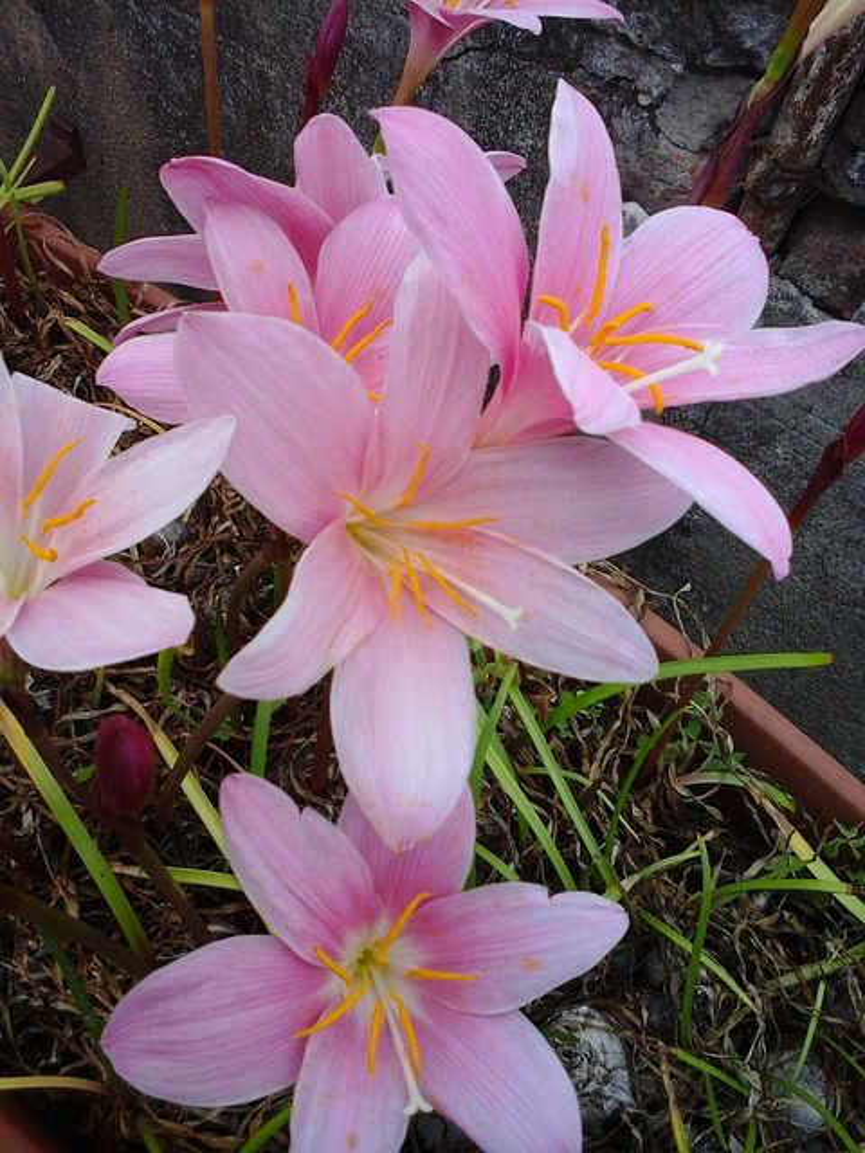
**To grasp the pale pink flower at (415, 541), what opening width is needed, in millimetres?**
About 69 mm across.

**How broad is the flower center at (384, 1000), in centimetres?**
It measures about 3 cm.

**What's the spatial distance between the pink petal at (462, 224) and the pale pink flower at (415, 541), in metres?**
Straight line: 0.05 m.

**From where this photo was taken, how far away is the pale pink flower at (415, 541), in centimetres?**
Approximately 24 cm.

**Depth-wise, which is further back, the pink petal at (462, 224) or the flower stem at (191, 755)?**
The farther one is the flower stem.

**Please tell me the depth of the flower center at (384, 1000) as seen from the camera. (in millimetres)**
253 mm.

